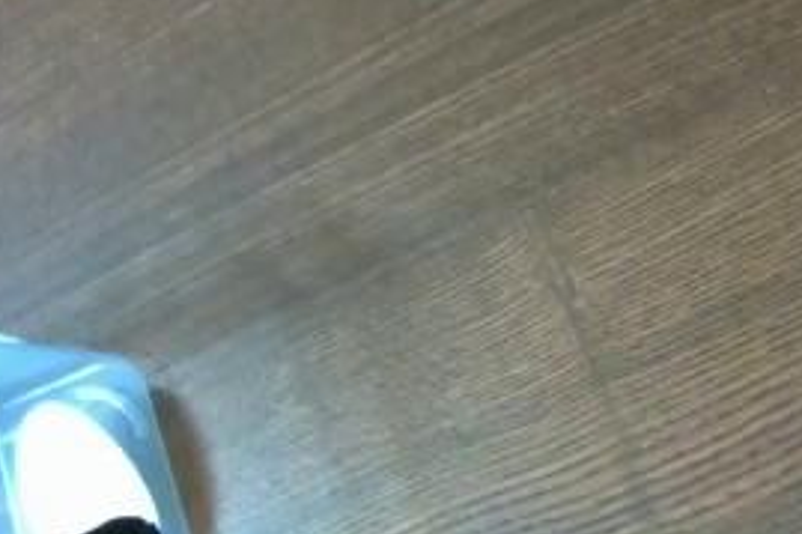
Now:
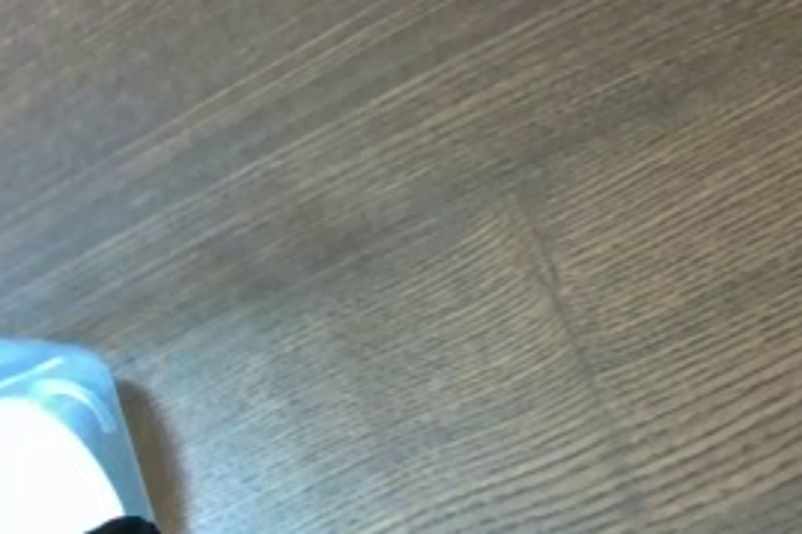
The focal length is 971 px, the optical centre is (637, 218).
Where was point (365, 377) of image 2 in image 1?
[388, 384]
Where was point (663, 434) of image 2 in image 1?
[673, 439]
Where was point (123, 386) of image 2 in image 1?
[157, 392]
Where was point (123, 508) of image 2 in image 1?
[154, 510]
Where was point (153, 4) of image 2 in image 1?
[190, 30]
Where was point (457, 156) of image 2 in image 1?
[478, 175]
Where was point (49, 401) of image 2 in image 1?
[87, 406]
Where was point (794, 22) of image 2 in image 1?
[798, 49]
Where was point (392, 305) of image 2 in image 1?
[414, 316]
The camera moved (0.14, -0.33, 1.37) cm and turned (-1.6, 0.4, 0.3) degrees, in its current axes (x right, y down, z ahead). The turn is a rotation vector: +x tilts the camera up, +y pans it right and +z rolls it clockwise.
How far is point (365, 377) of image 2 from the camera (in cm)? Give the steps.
Same point in image 1: (388, 384)
Lens distortion: small
Corrected for the turn = (388, 384) rotated by (1.6, -0.4, -0.3) degrees = (383, 358)
Parallax in y = 358 - 377 = -19 px
Pixels from centre = 358 - 218 = 140 px
Depth = (focal length · move down - pixels from centre · move ahead) / parallax = (971 · (-0.33) - 140 · 1.37) / (-19) = (-320.43 - 191.8) / (-19) = -512.23 / (-19) = 27.0 cm
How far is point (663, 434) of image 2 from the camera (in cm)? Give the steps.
Same point in image 1: (673, 439)
Lens distortion: small
Corrected for the turn = (673, 439) rotated by (1.6, -0.4, -0.3) degrees = (667, 410)
Parallax in y = 410 - 434 = -24 px
Pixels from centre = 410 - 218 = 192 px
Depth = (focal length · move down - pixels from centre · move ahead) / parallax = (971 · (-0.33) - 192 · 1.37) / (-24) = (-320.43 - 263.04) / (-24) = -583.47 / (-24) = 24.3 cm
